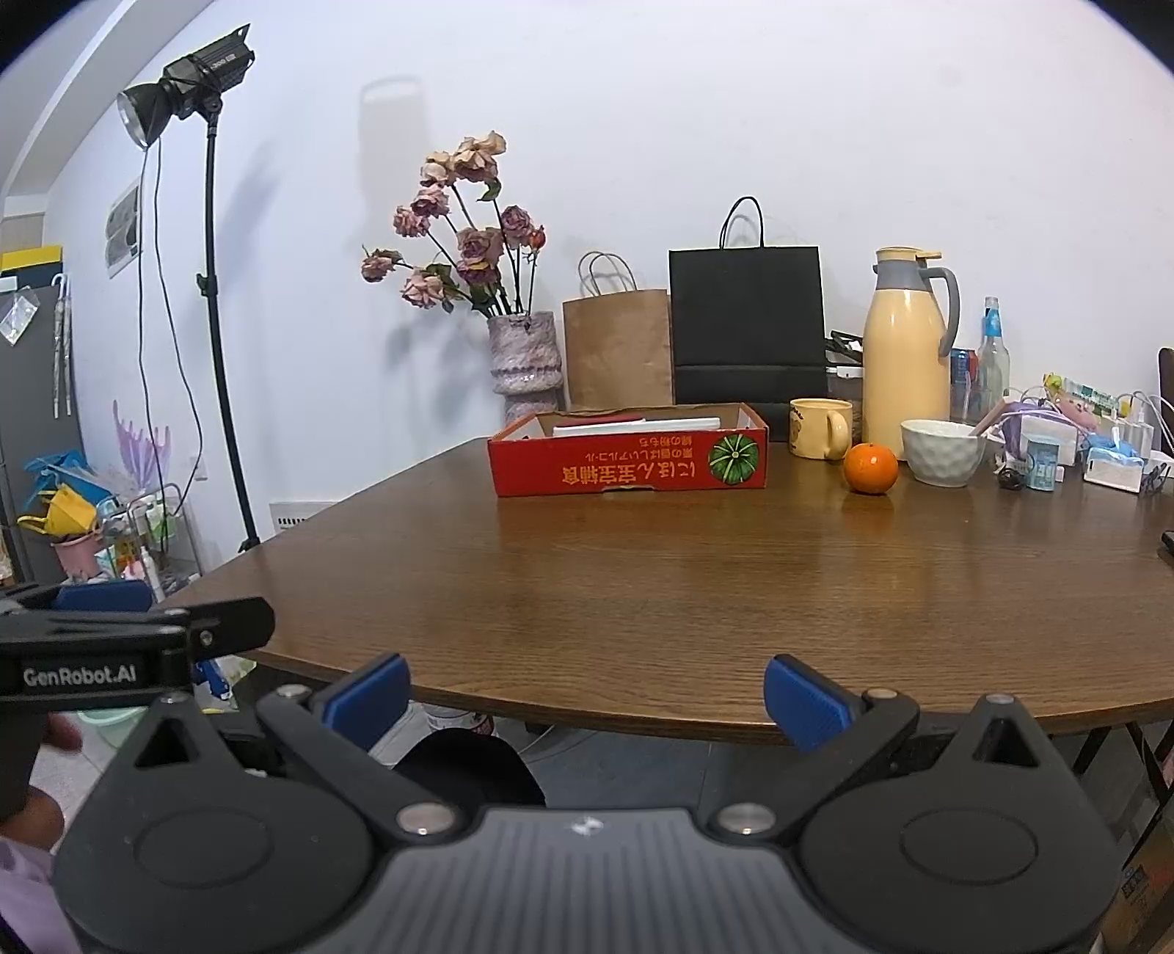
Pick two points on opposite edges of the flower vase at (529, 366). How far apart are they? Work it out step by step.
Real size ~ 12.9 cm
Endpoints: (491, 370), (561, 364)
Size in the image = sqrt((561 - 491)**2 + (370 - 364)**2) = 70 px
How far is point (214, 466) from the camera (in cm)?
146.2
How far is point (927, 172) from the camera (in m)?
0.687
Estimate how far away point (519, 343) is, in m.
0.920
